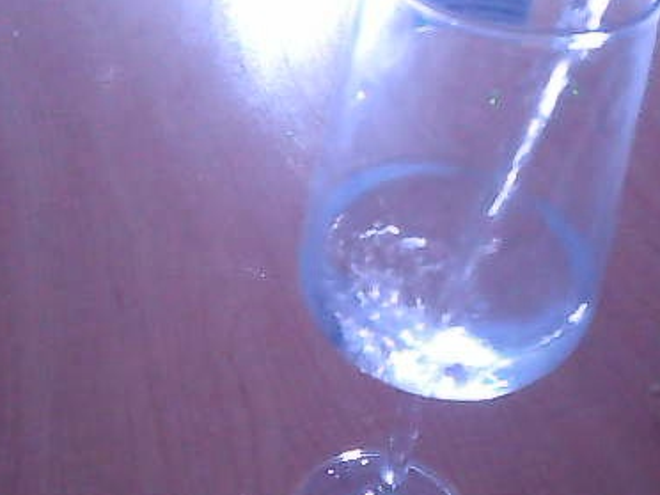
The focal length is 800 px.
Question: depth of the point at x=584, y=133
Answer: Approx. 0.161 m.

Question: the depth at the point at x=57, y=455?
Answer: Approx. 0.328 m.

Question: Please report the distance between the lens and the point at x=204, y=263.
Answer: Approx. 0.417 m.

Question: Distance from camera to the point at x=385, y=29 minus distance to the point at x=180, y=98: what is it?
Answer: Approx. -0.368 m.

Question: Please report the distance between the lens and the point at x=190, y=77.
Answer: Approx. 0.546 m.

